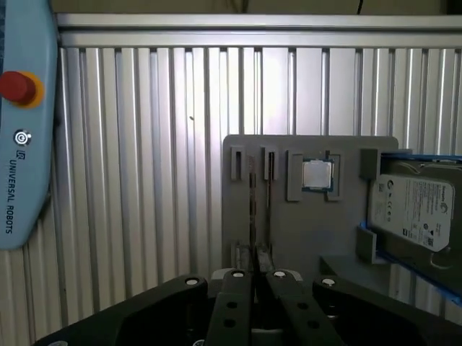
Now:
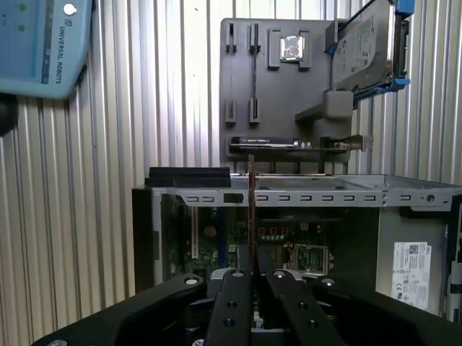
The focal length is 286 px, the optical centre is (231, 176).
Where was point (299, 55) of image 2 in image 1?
[327, 185]
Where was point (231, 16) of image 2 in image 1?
[237, 130]
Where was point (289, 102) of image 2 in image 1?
[312, 240]
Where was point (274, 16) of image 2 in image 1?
[294, 130]
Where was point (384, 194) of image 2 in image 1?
out of view
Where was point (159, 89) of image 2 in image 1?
[144, 223]
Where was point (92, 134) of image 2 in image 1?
[59, 279]
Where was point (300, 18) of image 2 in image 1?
[328, 131]
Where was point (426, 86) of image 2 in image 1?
out of view
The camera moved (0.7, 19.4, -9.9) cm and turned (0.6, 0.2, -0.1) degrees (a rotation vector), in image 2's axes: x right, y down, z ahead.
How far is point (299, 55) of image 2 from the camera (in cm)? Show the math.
Match in image 1: (327, 185)
Lens distortion: small
With the camera's turn undone = (327, 185) rotated by (-0.6, -0.2, 0.1) degrees = (326, 188)
Disparity in y = 188 − 55 = 133 px
Pixels from centre = 188 − 176 = 12 px
Depth = (focal length × move down − pixels from centre × move ahead) / disparity = (286 × 19.4 − 12 × (-9.9)) / 133 = (5548.4 − (-118.8)) / 133 = 5667.2 / 133 = 42.6 cm
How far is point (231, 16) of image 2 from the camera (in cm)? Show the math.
Match in image 1: (237, 130)
Lens distortion: small
With the camera's turn undone = (237, 130) rotated by (-0.6, -0.2, 0.1) degrees = (236, 133)
Disparity in y = 133 − 16 = 117 px
Pixels from centre = 133 − 176 = -43 px
Depth = (focal length × move down − pixels from centre × move ahead) / disparity = (286 × 19.4 − (-43) × (-9.9)) / 117 = (5548.4 − 425.7) / 117 = 5122.7 / 117 = 43.8 cm
